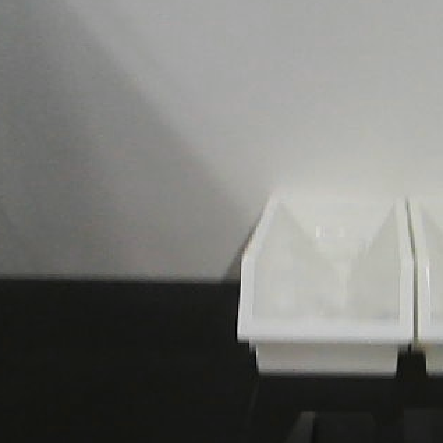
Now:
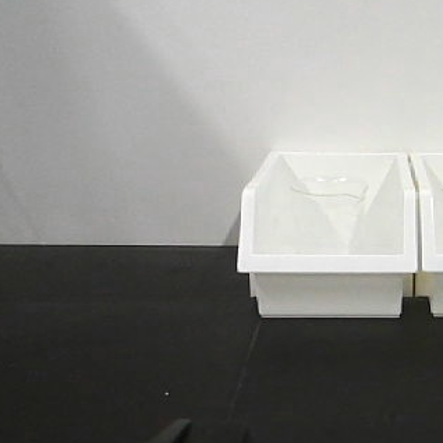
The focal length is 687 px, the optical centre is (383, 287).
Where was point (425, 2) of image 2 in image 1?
[428, 52]
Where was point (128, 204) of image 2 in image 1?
[129, 238]
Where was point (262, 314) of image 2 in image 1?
[261, 371]
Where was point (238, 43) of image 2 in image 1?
[240, 88]
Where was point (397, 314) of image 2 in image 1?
[393, 373]
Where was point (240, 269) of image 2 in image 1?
[240, 334]
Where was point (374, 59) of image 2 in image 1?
[375, 105]
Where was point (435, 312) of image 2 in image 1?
[429, 372]
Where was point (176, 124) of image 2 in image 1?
[176, 164]
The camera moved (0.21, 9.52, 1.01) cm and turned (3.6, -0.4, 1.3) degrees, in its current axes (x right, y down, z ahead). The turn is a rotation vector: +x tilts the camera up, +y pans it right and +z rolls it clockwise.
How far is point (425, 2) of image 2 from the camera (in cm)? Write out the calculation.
Match in image 1: (428, 52)
Lens distortion: small
Without the rotation = (428, 52) rotated by (-3.6, 0.4, -1.3) degrees = (427, 98)
Disparity in y = 98 - 2 = 96 px
Pixels from centre = 98 - 287 = -189 px
Depth = (focal length * move down - pixels from centre * move ahead) / disparity = (687 * 9.52 - (-189) * 1.01) / 96 = (6540.24 - (-190.89)) / 96 = 6731.13 / 96 = 70.1 cm
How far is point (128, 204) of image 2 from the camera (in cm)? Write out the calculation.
Match in image 1: (129, 238)
Lens distortion: small
Without the rotation = (129, 238) rotated by (-3.6, 0.4, -1.3) degrees = (134, 287)
Disparity in y = 287 - 204 = 83 px
Pixels from centre = 287 - 287 = 0 px
Depth = (focal length * move down - pixels from centre * move ahead) / disparity = (687 * 9.52 - 0 * 1.01) / 83 = (6540.24 - 0) / 83 = 6540.24 / 83 = 78.8 cm
